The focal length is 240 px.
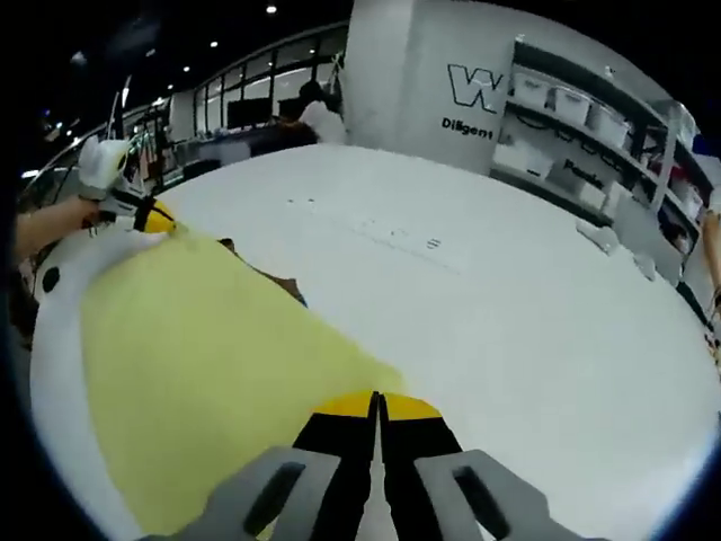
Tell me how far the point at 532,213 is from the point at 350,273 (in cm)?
47.8

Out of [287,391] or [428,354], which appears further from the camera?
[428,354]

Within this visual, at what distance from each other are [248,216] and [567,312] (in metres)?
0.43

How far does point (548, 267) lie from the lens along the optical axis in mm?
268

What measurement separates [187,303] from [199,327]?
0.04m

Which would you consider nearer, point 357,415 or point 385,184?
point 357,415

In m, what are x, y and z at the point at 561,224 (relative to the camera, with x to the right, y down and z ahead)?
(0.463, -0.142, 0.438)

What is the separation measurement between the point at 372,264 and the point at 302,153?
0.67 m

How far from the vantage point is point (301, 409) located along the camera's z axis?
4.64 inches

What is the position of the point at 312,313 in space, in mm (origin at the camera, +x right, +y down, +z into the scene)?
(-46, 24, 174)

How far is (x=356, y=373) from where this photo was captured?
136mm

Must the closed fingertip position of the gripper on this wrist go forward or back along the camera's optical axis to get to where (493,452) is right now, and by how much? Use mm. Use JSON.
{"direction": "back", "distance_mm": 26}

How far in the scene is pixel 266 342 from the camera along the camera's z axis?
0.486 ft

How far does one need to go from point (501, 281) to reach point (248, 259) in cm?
27.1

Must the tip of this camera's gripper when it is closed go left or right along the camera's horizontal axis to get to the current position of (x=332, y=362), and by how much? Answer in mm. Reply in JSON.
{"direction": "left", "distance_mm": 37}

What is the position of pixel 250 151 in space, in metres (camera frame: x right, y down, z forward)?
(-1.060, -1.131, 1.624)

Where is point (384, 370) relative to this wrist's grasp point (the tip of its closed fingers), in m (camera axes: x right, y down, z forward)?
(-0.004, -0.001, 0.013)

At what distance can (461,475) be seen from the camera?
4.9 cm

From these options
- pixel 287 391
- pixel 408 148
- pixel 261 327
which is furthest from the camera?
pixel 408 148

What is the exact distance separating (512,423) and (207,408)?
0.19 meters

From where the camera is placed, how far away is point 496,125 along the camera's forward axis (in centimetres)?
167.3

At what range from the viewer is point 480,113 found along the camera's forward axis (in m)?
1.67

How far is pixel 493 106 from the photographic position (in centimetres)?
156.6

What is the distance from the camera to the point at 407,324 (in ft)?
0.58

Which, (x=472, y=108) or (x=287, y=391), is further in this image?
(x=472, y=108)

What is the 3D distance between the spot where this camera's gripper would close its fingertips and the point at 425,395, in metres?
0.03

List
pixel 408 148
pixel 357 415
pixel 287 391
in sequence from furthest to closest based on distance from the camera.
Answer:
pixel 408 148 → pixel 287 391 → pixel 357 415
